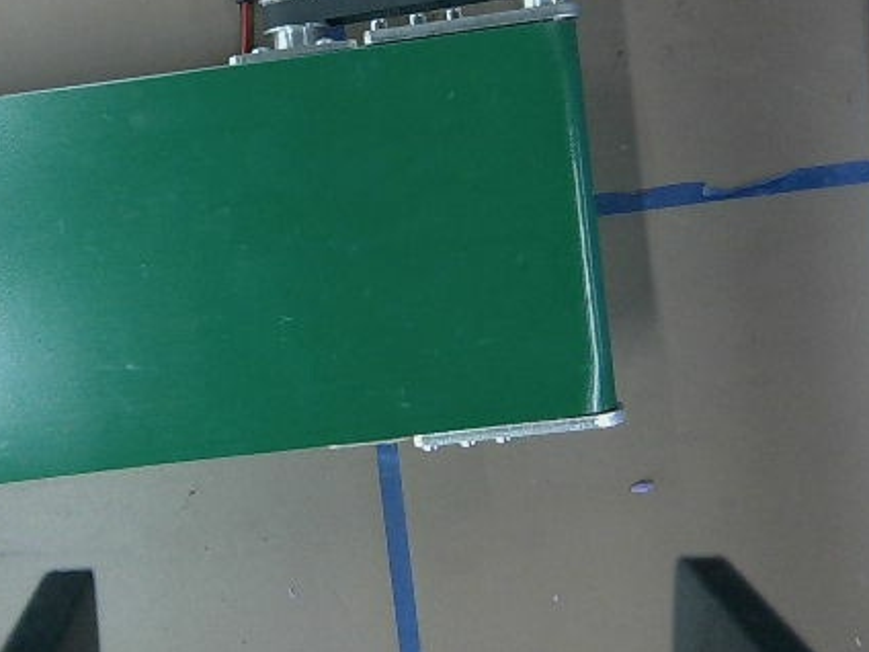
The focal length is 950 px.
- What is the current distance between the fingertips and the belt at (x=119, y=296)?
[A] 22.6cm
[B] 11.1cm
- [A] 22.6cm
